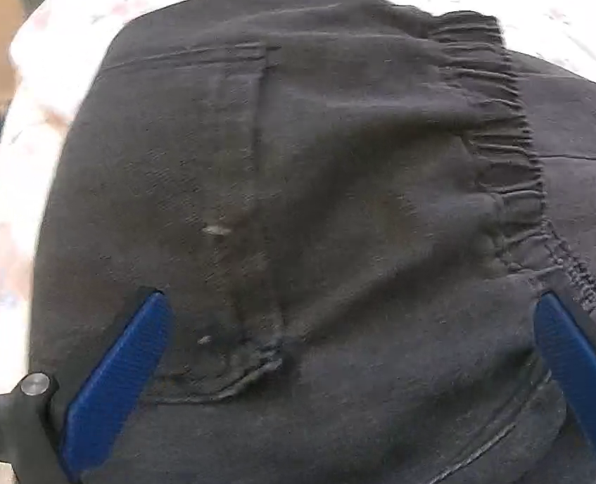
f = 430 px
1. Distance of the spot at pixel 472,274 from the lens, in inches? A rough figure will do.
6 inches, roughly.
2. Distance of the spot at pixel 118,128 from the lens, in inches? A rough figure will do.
6 inches, roughly.
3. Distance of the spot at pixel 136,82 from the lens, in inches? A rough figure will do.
7 inches, roughly.
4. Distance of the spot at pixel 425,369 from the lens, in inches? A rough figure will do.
6 inches, roughly.
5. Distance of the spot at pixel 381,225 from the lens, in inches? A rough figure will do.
6 inches, roughly.
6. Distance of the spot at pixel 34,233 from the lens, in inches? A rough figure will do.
7 inches, roughly.
